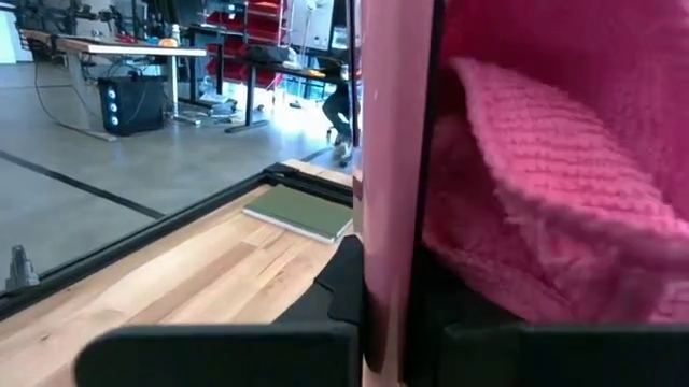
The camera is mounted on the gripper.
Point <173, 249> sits 50.7 cm from the camera.
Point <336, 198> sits 72.3 cm from the camera.
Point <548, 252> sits 7.2 cm from the camera.
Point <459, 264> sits 8.1 cm from the camera.
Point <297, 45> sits 386.3 cm from the camera.
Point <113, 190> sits 238.1 cm from the camera.
